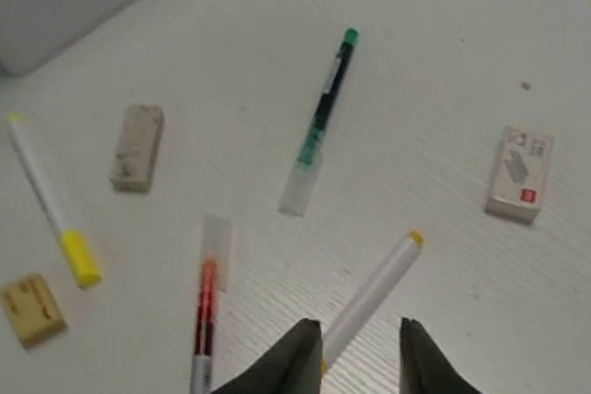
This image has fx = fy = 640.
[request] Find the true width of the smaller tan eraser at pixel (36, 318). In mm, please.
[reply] 24
